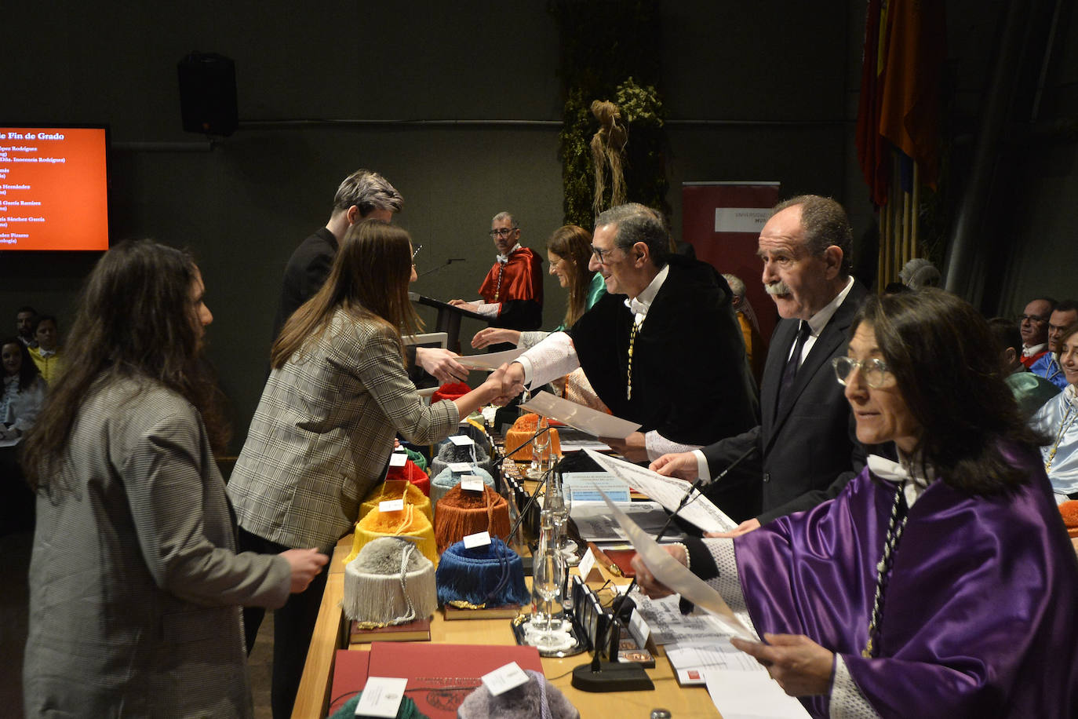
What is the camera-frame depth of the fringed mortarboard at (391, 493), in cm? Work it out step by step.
Opposite edges: (360, 505), (432, 507)
Real size parallel to the image plane ~ 18.6 cm
Size in pixels = sqrt((432 - 360)**2 + (507 - 505)**2) = 72 px
Focal length ~ 900 px
Depth = focal length * real size / size in pixels = 900 * 18.6 / 72 = 232.5 cm
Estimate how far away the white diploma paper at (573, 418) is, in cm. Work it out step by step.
Opposite edges: (529, 400), (630, 435)
Real size parallel to the image plane ~ 28.3 cm
Size in pixels = sqrt((630 - 529)**2 + (435 - 400)**2) = 107 px
Depth = focal length * real size / size in pixels = 900 * 28.3 / 107 = 238.0 cm
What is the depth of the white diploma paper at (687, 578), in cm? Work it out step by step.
Opposite edges: (608, 508), (757, 638)
Real size parallel to the image plane ~ 27.6 cm
Size in pixels = sqrt((757 - 608)**2 + (638 - 508)**2) = 198 px
Depth = focal length * real size / size in pixels = 900 * 27.6 / 198 = 125.5 cm
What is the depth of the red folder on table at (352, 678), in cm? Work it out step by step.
Opposite edges: (338, 649), (330, 714)
Real size parallel to the image plane ~ 11.7 cm
Size in pixels = sqrt((338 - 330)**2 + (714 - 649)**2) = 65 px
Depth = focal length * real size / size in pixels = 900 * 11.7 / 65 = 162.0 cm
